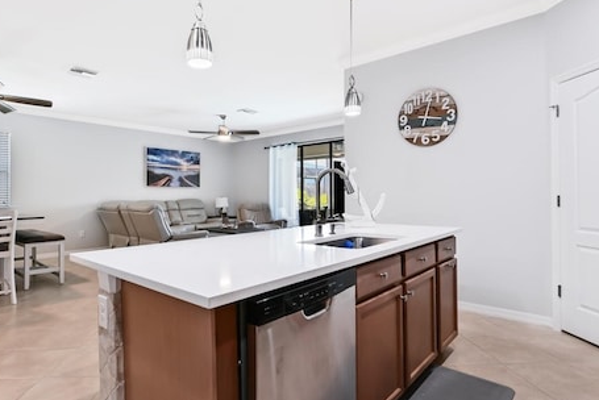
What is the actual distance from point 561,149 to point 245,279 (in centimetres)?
291

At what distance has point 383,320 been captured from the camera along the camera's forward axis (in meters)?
1.75

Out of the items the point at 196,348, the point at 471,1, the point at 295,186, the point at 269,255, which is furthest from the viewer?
the point at 295,186

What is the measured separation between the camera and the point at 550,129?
2.98 metres

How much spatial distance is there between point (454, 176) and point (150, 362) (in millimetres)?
3051

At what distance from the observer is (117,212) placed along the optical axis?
602cm

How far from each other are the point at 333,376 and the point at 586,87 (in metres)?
2.79

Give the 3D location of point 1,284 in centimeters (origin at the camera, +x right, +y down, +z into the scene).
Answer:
(-341, 97, 391)

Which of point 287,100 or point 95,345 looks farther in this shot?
point 287,100

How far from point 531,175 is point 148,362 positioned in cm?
315

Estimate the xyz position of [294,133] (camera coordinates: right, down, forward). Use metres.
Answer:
(-0.15, -1.50, 7.98)

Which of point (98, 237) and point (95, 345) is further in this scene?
point (98, 237)

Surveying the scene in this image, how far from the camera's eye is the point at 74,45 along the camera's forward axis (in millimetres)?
3306

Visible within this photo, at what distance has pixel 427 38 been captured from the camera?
347 centimetres

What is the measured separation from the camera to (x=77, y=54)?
11.6ft

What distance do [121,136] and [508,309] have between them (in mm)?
6912

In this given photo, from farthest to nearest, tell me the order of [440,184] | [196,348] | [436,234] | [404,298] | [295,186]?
[295,186] > [440,184] > [436,234] > [404,298] > [196,348]

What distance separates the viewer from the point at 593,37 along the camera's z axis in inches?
105

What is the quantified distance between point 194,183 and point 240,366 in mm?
7598

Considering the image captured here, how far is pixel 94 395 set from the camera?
6.49ft

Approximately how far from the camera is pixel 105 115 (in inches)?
249

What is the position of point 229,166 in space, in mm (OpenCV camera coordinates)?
(-1826, -874, 9090)
